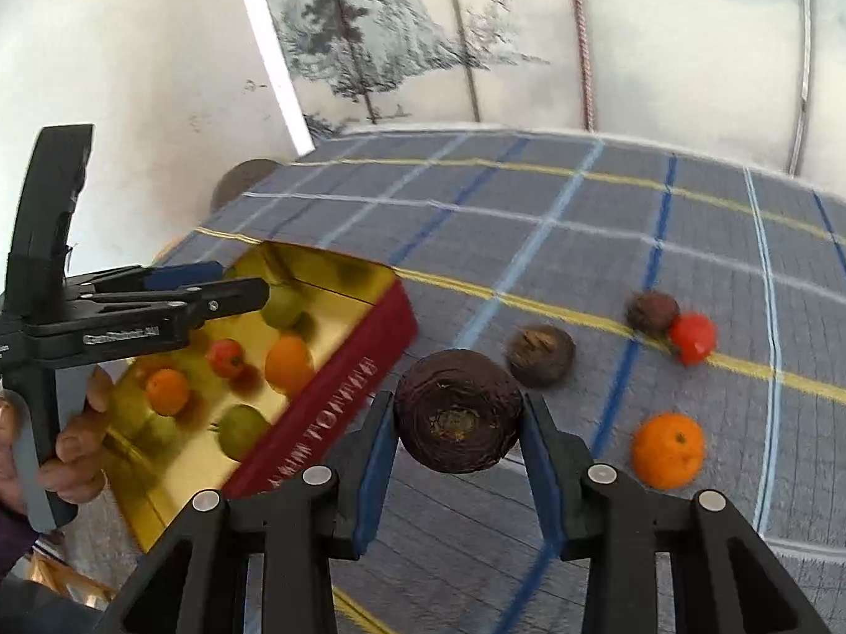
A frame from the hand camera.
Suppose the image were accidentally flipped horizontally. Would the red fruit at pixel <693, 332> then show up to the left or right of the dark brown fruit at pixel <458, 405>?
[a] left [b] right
a
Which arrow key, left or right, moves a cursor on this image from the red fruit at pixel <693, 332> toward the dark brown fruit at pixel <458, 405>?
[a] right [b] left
b
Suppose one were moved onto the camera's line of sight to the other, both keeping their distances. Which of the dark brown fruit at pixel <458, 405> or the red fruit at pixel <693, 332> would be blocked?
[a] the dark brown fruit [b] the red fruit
b
